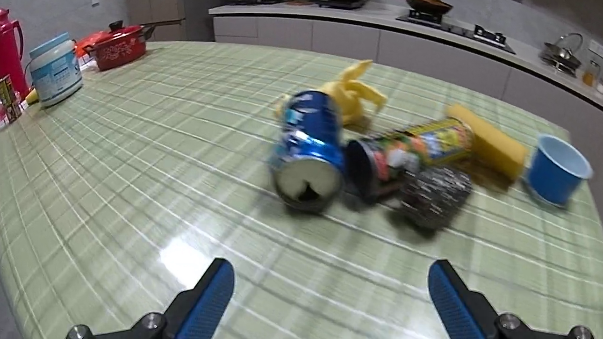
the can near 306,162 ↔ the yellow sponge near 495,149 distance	20 cm.
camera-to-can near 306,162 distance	20 cm.
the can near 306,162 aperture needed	5 cm.
